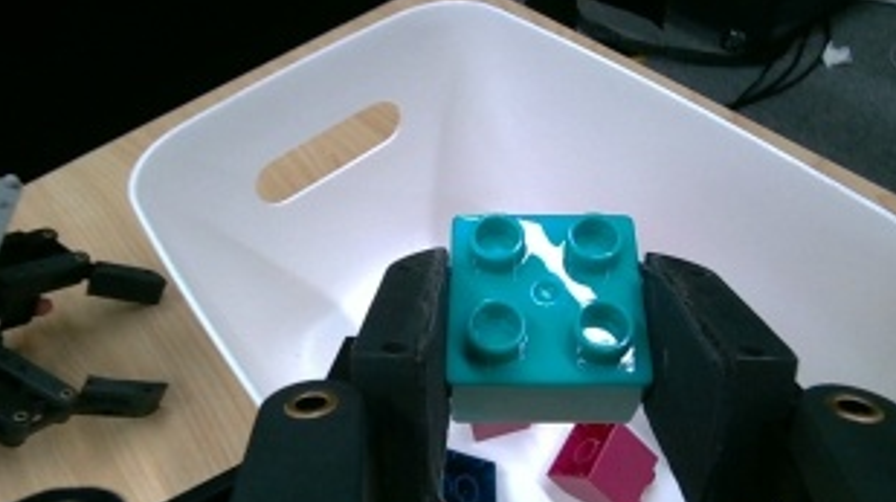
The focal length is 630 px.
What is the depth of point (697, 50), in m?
1.576
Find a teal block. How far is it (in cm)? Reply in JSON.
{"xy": [546, 317], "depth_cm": 10.3}
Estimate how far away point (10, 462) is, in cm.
33.9
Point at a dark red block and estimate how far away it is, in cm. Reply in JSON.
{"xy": [601, 468], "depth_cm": 27.1}
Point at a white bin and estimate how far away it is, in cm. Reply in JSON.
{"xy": [810, 248], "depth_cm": 22.6}
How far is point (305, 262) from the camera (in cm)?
34.3
